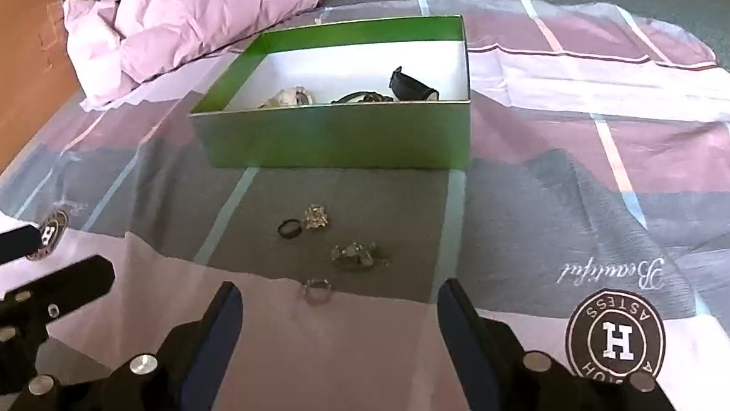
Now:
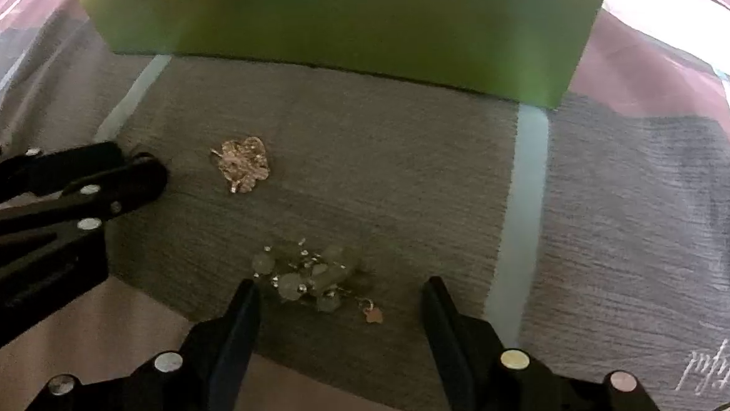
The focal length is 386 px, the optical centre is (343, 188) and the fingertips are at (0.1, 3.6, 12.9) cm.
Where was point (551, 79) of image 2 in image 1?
[459, 154]
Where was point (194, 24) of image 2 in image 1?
[273, 150]
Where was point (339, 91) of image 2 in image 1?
[357, 178]
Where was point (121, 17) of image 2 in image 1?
[224, 146]
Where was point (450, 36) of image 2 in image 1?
[406, 144]
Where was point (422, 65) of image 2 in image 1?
[397, 160]
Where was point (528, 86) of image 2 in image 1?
[451, 161]
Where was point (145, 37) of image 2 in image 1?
[237, 158]
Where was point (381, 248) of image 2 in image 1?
[387, 243]
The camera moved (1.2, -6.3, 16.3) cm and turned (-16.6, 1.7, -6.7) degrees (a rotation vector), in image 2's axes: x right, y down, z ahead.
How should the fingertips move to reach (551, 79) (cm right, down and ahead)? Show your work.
In image 1: (459, 154)
Lens distortion: too large to triangulate
Depth by eye ~ 14.1 cm
Right of the camera ~ 8.8 cm
Down from the camera ~ -4.6 cm
From the fingertips = (right, down, depth) - fingertips = (8.8, -4.6, 14.1) - (0.1, 3.6, 12.9) = (8.7, -8.2, 1.2) cm
If I closed now, would that point be between the fingertips? no
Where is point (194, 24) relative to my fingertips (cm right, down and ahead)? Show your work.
In image 1: (273, 150)
Lens distortion: too large to triangulate
Depth by eye ~ 17.5 cm
Right of the camera ~ -7.6 cm
Down from the camera ~ -8.5 cm
From the fingertips = (right, down, depth) - fingertips = (-7.6, -8.5, 17.5) - (0.1, 3.6, 12.9) = (-7.7, -12.1, 4.6) cm
If I closed now, would that point be between the fingertips? no
